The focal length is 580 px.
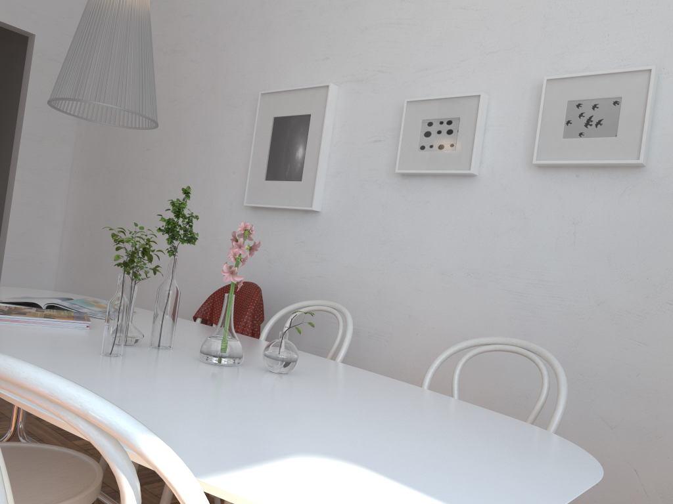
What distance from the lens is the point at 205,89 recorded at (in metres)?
2.99

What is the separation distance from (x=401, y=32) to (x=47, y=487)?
1.90 m

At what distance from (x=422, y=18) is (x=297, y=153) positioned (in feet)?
2.38

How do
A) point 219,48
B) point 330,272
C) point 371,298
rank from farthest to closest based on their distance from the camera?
point 219,48 → point 330,272 → point 371,298

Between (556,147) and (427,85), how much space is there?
1.90 ft

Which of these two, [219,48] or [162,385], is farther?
[219,48]

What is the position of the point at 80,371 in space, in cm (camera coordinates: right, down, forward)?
(-49, 21, 112)

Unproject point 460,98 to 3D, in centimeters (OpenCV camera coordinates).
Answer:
(42, -56, 199)

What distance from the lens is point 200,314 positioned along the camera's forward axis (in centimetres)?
246

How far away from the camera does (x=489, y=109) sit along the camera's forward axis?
197cm

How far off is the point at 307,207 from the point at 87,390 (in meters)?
1.91

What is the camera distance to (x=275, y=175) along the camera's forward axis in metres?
2.54

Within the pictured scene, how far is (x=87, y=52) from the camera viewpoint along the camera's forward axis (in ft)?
5.53

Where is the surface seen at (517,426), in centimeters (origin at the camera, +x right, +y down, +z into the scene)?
(37, 33, 118)

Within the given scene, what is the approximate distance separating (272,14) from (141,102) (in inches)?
53.8

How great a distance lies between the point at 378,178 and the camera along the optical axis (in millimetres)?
2239

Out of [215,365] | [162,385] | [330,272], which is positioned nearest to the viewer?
[162,385]

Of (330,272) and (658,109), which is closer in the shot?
(658,109)

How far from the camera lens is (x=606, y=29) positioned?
5.74 feet

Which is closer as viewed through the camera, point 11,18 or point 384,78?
point 384,78

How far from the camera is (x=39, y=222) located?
3.73m

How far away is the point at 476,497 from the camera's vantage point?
0.75 m

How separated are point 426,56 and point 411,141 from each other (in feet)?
1.09
